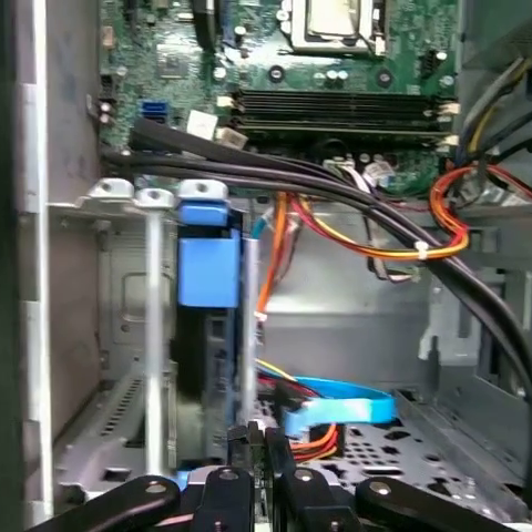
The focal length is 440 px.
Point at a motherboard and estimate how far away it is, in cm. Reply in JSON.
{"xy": [314, 80], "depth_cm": 30.0}
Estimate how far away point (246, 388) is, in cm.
18.2
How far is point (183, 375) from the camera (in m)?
0.175
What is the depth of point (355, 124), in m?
0.297
